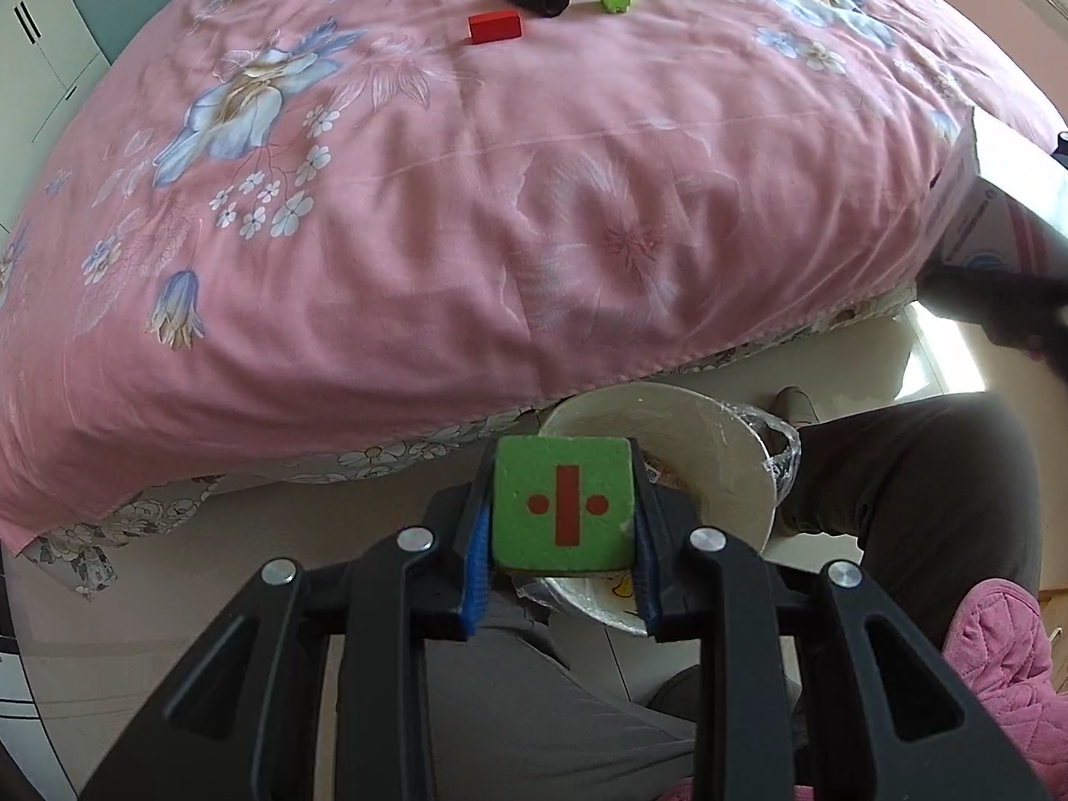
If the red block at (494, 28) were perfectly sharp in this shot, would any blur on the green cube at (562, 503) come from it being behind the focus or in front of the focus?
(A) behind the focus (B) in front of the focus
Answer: B
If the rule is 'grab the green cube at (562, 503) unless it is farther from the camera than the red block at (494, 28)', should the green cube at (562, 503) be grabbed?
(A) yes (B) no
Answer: A
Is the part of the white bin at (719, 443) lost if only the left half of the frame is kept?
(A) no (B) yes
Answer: B
